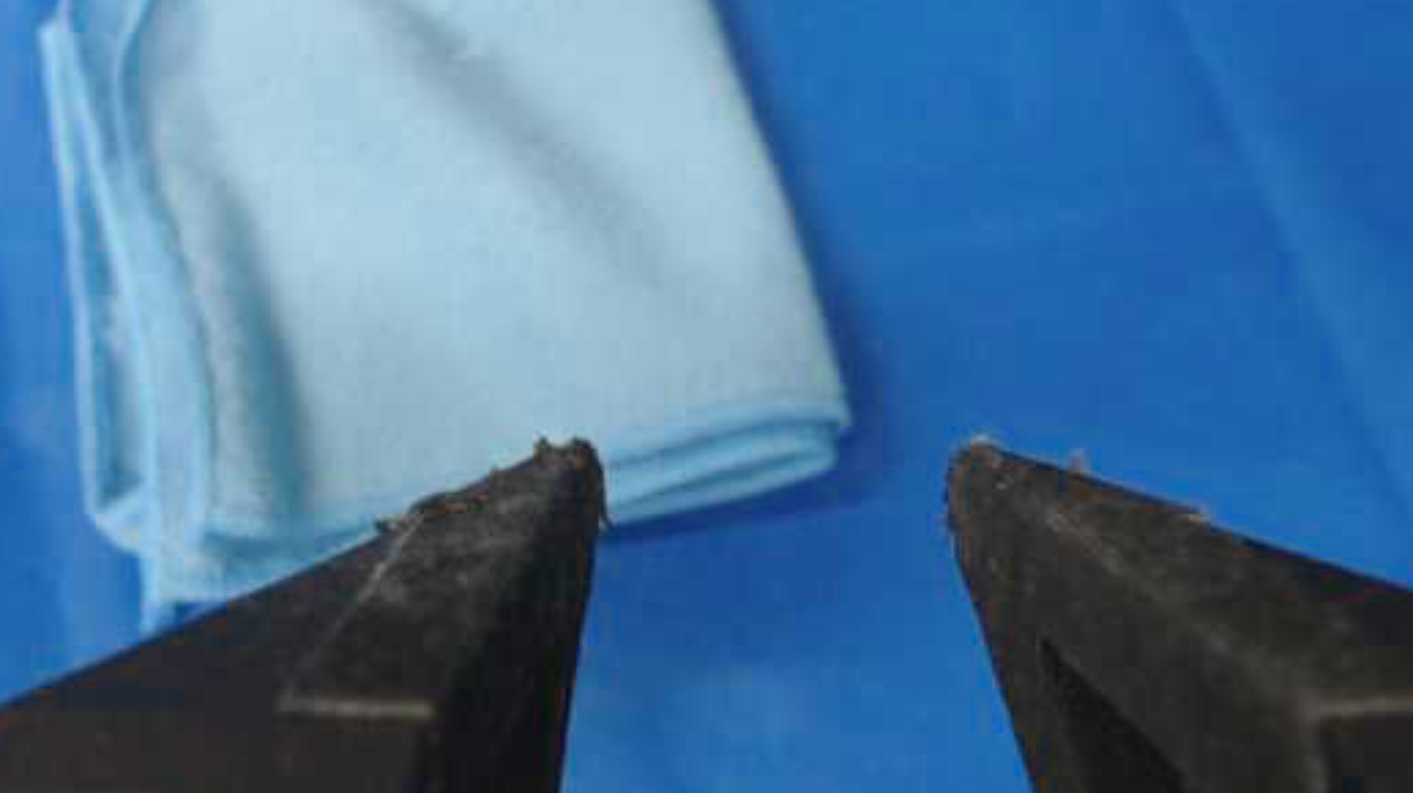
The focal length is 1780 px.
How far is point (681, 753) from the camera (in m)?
0.343
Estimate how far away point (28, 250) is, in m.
0.386
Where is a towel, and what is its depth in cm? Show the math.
Pixel: (424, 203)
Endpoints: (71, 290), (757, 139)
Apparent size = √((757 − 71)² + (290 − 139)²) = 702 px
Real size ≈ 14.8 cm
Depth = focal length × real size / apparent size = 1780 × 14.8 / 702 = 37.5 cm
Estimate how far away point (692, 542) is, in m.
0.362
